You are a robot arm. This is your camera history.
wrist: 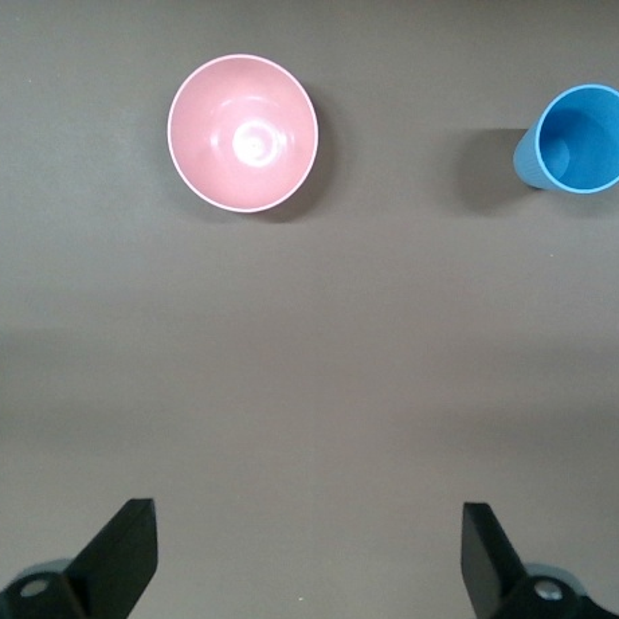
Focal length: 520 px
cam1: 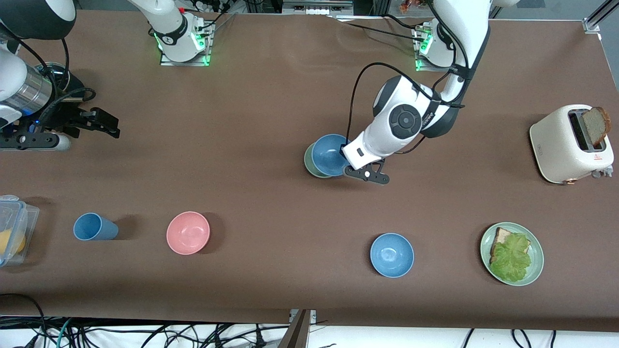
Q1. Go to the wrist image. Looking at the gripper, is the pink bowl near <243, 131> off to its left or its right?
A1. Left

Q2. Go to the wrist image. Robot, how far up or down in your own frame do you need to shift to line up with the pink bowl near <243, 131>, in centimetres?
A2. Up: 20.7 centimeters

